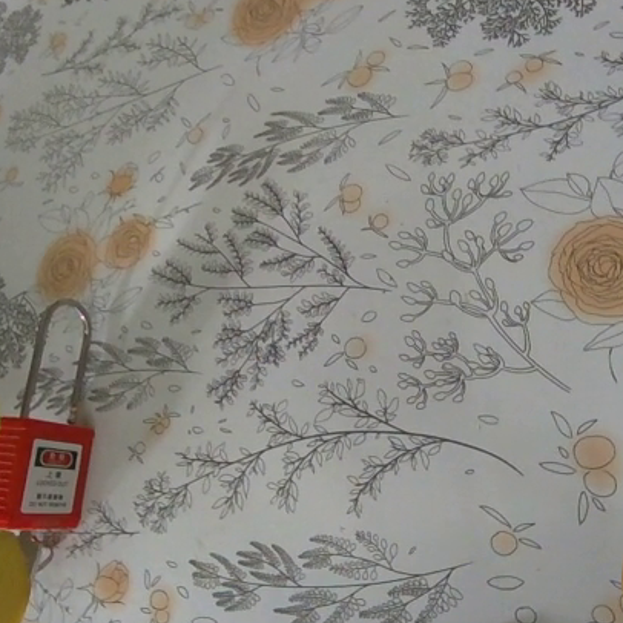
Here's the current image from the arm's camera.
Input: I'm aiming for the small red padlock: left or right from here?
Output: Easy: left.
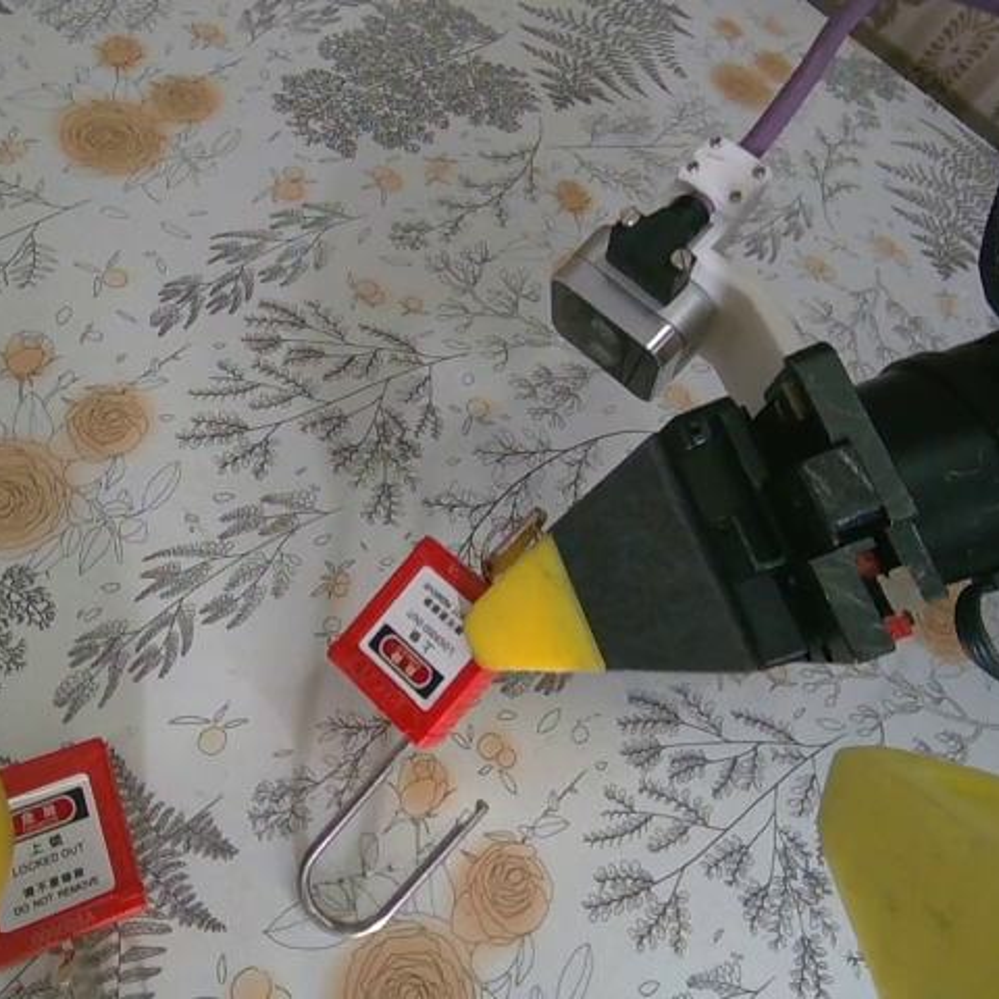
Input: I'm aiming for the padlock at (x=73, y=883): left or right from here?
Output: Easy: left.
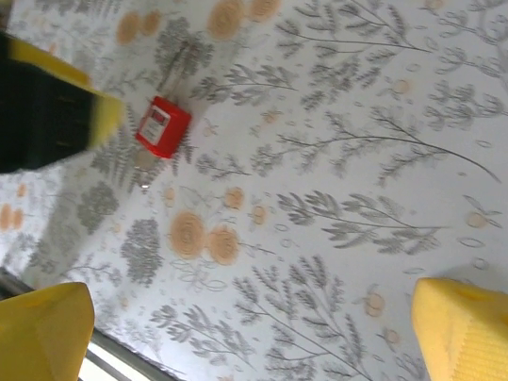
Input: I'm aiming for the small red padlock: left or right from here?
Output: Easy: left.
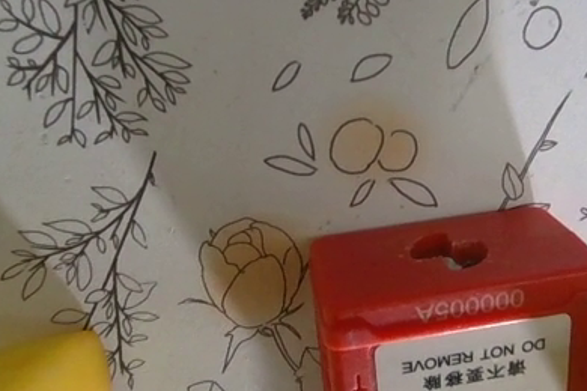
Input: I'm aiming for the red padlock: left or right from here?
Output: Easy: right.
